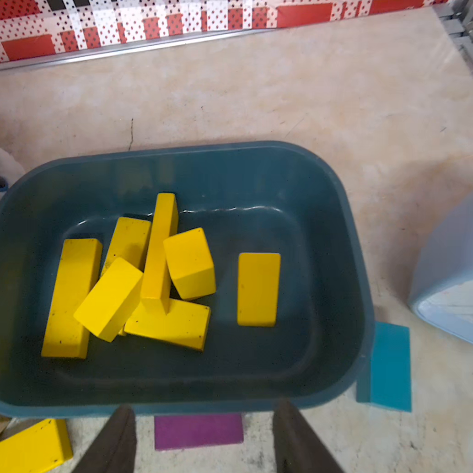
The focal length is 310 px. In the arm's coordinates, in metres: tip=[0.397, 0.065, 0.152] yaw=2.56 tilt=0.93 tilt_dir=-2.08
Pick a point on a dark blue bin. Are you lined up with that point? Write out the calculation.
Dark blue bin: pixel (263, 196)
Going straight down, the gripper lands at: (219, 425)
Gap right in the image: about 0.041 m
Gap up in the image: about 0.162 m
Image right, in the arm's axes = (cos(yaw), sin(yaw)) = (cos(2.56), sin(2.56)) = (-0.836, 0.549)
Image up, in the arm's axes = (-sin(yaw), cos(yaw)) = (-0.549, -0.836)
Move = gap right * image right + gap up * image up = 0.041 * (-0.836, 0.549) + 0.162 * (-0.549, -0.836) = (-0.123, -0.113) m
New position = tip + move = (0.397, 0.065) + (-0.123, -0.113) = (0.274, -0.048) m
Distance to move = sqrt((-0.123)^2 + (-0.113)^2) = 0.167 m
Lined up (within 0.02 m)? 0.167 >= 0.02, so no
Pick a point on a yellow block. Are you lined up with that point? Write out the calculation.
Yellow block: pixel (34, 451)
Going straight down, the gripper lands at: (219, 425)
Gap right in the image: about -0.124 m
Gap up in the image: about -0.017 m
Image right, in the arm's axes = (cos(yaw), sin(yaw)) = (cos(2.56), sin(2.56)) = (-0.836, 0.549)
Image up, in the arm's axes = (-sin(yaw), cos(yaw)) = (-0.549, -0.836)
Move = gap right * image right + gap up * image up = -0.124 * (-0.836, 0.549) + (-0.017) * (-0.549, -0.836) = (0.113, -0.054) m
New position = tip + move = (0.397, 0.065) + (0.113, -0.054) = (0.510, 0.011) m
Distance to move = sqrt(0.113^2 + (-0.054)^2) = 0.125 m
Lined up (within 0.02 m)? 0.125 >= 0.02, so no
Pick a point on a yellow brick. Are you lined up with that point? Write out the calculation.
Yellow brick: pixel (257, 265)
Going straight down, the gripper lands at: (219, 425)
Gap right in the image: about 0.030 m
Gap up in the image: about 0.094 m
Image right, in the arm's axes = (cos(yaw), sin(yaw)) = (cos(2.56), sin(2.56)) = (-0.836, 0.549)
Image up, in the arm's axes = (-sin(yaw), cos(yaw)) = (-0.549, -0.836)
Move = gap right * image right + gap up * image up = 0.030 * (-0.836, 0.549) + 0.094 * (-0.549, -0.836) = (-0.077, -0.062) m
New position = tip + move = (0.397, 0.065) + (-0.077, -0.062) = (0.320, 0.003) m
Distance to move = sqrt((-0.077)^2 + (-0.062)^2) = 0.099 m
Lined up (within 0.02 m)? 0.099 >= 0.02, so no
